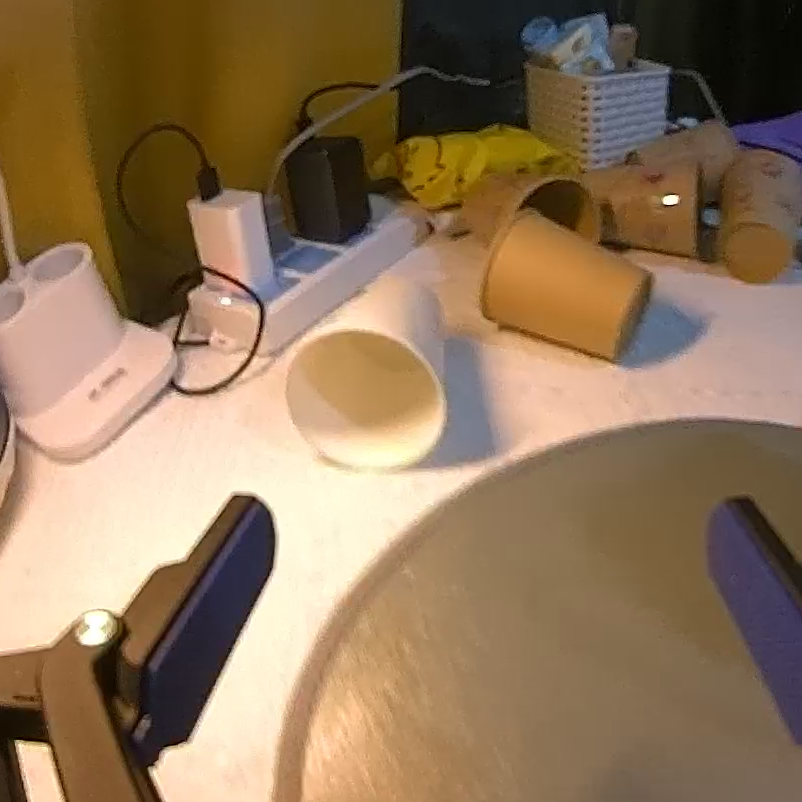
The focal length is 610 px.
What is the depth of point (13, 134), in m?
0.239
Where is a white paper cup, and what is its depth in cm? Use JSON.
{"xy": [365, 388], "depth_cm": 27.1}
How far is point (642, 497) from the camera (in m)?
0.246
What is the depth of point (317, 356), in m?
0.252
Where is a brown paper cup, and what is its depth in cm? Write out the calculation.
Pixel: (553, 285)
Opposite edges: (543, 338), (583, 239)
Size in the image = √((583 - 543)² + (338 - 239)²) = 107 px
Physical size ≈ 5.7 cm
Depth = focal length × physical size / size in the image = 610 × 5.7 / 107 = 32.5 cm
